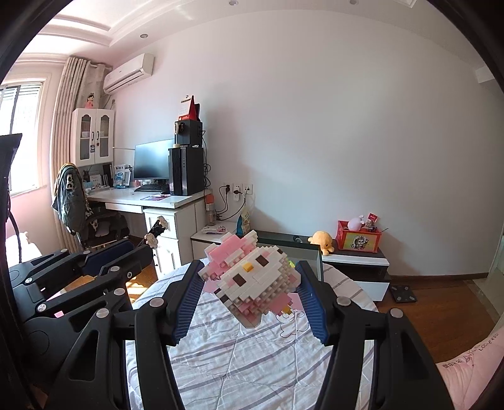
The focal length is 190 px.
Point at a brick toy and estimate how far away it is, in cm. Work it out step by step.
Position in the image: (254, 278)
Opposite edges: (222, 302), (282, 251)
Size in pixels = sqrt((282 - 222)^2 + (302 - 251)^2) = 79 px
Physical size ≈ 4.0 cm
Depth = focal length * physical size / size in pixels = 190 * 4.0 / 79 = 9.6 cm
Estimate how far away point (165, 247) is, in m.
1.323
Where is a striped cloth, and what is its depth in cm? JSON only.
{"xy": [226, 366], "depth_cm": 24.3}
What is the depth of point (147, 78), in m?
1.575
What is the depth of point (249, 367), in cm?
24.4
